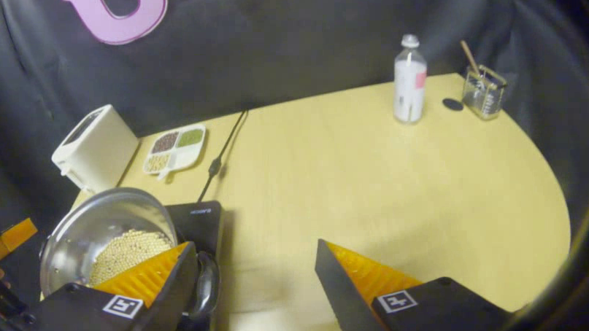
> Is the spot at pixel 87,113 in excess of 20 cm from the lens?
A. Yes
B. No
A
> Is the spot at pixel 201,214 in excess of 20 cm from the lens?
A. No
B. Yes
B
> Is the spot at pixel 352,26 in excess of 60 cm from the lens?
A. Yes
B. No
B
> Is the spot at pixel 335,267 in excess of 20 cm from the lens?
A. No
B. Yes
A
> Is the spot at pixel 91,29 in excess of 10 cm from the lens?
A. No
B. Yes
B
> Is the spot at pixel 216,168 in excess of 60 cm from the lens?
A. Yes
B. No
B
